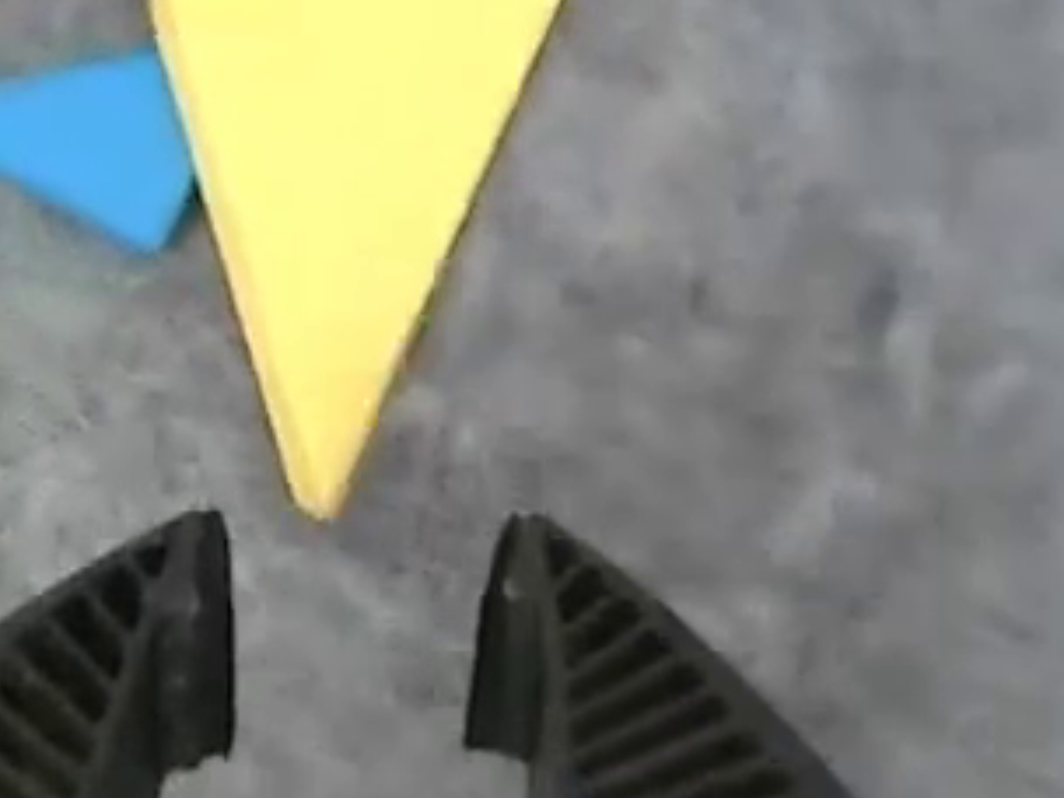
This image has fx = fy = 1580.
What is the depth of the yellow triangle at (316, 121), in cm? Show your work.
True size ≈ 4.4 cm
Opposite edges: (163, 54), (477, 193)
Apparent size = sqrt((477 - 163)^2 + (193 - 54)^2) = 343 px
Distance = focal length * true size / apparent size = 1580 * 4.4 / 343 = 20.3 cm
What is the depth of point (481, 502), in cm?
21.3
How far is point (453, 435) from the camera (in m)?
0.21
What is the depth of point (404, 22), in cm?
20.5
